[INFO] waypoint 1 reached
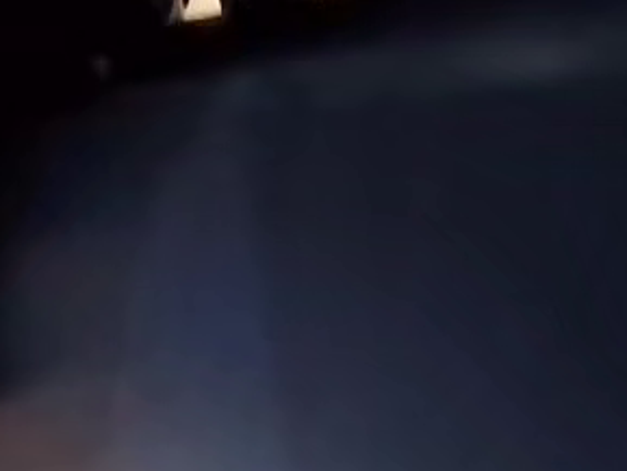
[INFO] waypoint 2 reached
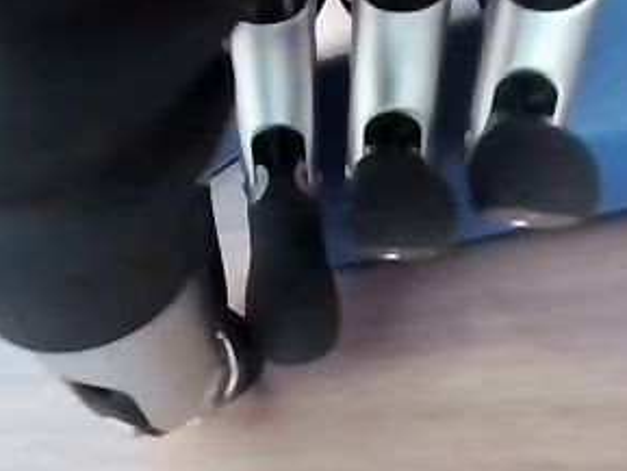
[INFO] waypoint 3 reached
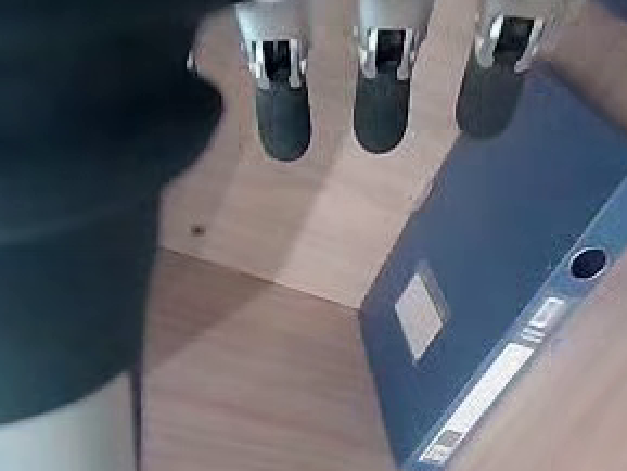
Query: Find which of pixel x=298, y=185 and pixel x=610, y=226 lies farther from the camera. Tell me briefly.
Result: Pixel x=298, y=185 is further.
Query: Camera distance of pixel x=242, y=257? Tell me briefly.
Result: Looks like 0.562m.
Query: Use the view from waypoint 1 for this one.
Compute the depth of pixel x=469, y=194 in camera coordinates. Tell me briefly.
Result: Approximately 0.053m.
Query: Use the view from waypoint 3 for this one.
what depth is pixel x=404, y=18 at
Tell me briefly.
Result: It's 0.178m away.
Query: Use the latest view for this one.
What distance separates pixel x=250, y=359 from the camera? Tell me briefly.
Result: I'd say 0.473m.
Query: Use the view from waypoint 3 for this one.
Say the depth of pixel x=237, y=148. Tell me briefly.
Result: It's about 0.546m away.
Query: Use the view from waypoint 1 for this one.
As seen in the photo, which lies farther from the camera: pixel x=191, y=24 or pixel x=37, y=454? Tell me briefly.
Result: Pixel x=37, y=454 is deeper.
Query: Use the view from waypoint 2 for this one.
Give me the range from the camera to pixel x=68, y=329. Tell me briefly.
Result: Approximately 0.080m.
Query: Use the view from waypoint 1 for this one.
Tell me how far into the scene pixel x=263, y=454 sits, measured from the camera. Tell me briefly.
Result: 0.070m.
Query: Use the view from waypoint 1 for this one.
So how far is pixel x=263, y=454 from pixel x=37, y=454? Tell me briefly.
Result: Close to 0.047m.
